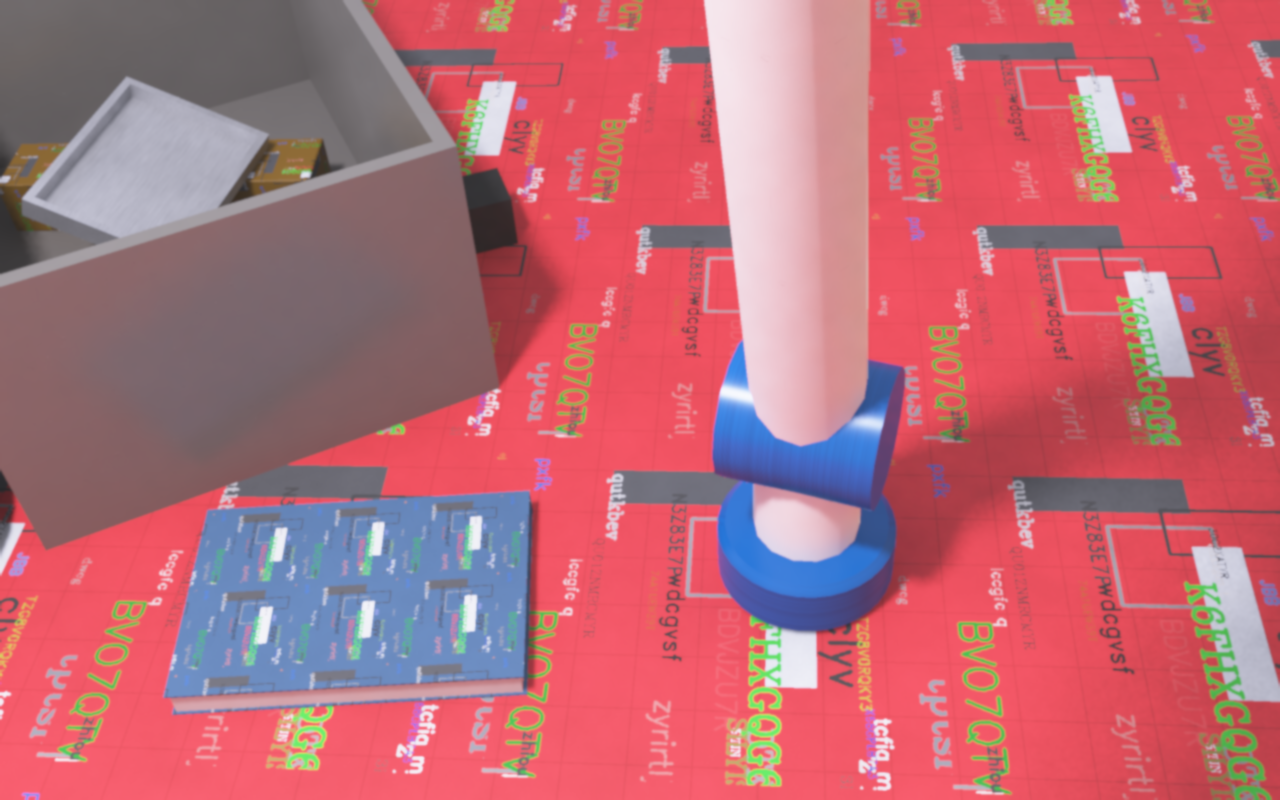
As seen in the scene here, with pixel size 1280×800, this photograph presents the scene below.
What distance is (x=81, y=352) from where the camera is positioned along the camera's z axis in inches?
27.78

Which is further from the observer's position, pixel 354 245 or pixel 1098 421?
pixel 1098 421

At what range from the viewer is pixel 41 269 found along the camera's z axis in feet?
2.204

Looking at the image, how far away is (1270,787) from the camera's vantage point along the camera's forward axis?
0.638 meters

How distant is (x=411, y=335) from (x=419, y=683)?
19.9cm

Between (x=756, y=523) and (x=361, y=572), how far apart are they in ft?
0.657

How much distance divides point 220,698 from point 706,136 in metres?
0.514

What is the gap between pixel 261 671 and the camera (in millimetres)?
694

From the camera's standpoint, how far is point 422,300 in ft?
2.546

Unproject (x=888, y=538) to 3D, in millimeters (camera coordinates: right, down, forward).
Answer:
(120, 67, 705)

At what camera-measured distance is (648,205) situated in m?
0.955

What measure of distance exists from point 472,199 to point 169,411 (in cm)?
24.9

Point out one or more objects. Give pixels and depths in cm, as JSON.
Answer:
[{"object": "block", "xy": [489, 211], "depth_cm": 91.1}]

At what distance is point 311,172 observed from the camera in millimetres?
934

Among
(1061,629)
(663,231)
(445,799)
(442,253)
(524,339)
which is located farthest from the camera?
(663,231)

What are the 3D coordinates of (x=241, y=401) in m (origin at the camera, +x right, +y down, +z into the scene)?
(-0.210, 0.001, 0.767)

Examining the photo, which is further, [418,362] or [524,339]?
[524,339]

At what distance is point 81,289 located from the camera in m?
0.683
